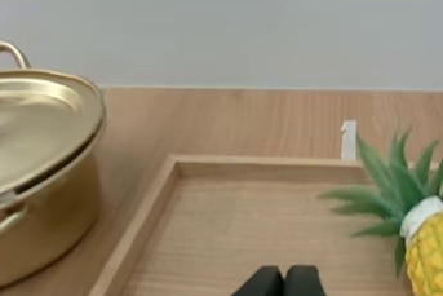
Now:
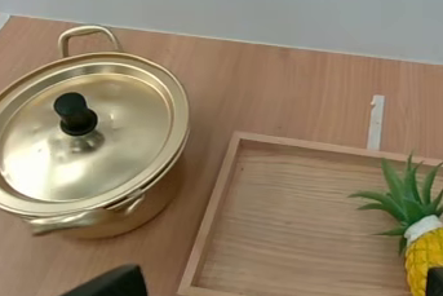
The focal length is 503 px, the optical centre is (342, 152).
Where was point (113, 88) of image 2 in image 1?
[7, 103]
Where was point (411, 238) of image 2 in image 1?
[410, 232]
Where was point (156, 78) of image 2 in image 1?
[65, 87]
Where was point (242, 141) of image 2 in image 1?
[179, 165]
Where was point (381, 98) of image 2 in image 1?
[353, 123]
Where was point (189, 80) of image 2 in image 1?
[121, 124]
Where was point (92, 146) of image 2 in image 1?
out of view
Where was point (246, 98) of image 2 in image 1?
[189, 135]
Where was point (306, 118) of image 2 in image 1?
[263, 147]
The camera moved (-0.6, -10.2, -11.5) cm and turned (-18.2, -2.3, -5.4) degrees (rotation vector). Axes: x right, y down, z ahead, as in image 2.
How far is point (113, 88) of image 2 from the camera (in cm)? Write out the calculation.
Match in image 1: (7, 103)
Lens distortion: too large to triangulate
Depth ≈ 42.7 cm
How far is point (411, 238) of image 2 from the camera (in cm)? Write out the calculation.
Match in image 1: (410, 232)
Lens distortion: small
Corrected for the turn = (410, 232) rotated by (18.2, 2.3, 5.4) degrees = (430, 78)
Parallax in y = 78 − 238 = -160 px
Pixels from centre = 78 − 152 = -74 px
Depth = (focal length × move down − pixels from centre × move ahead) / parallax = (503 × (-10.2) − (-74) × (-11.5)) / (-160) = (-5130.6 − 851) / (-160) = -5981.6 / (-160) = 37.4 cm
